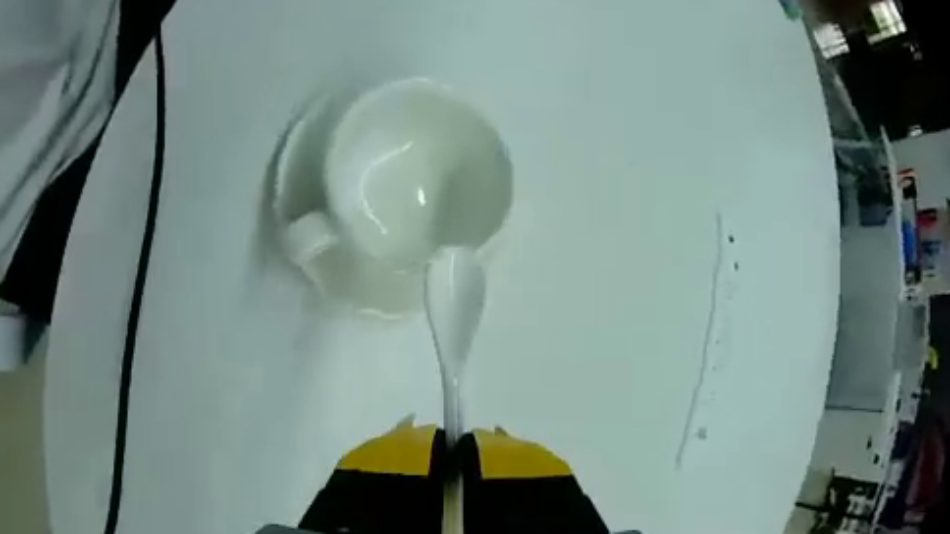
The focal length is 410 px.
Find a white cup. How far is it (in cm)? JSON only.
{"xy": [411, 193], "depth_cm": 25.2}
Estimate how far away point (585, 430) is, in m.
0.303
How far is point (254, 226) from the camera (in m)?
0.228
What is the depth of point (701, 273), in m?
0.378
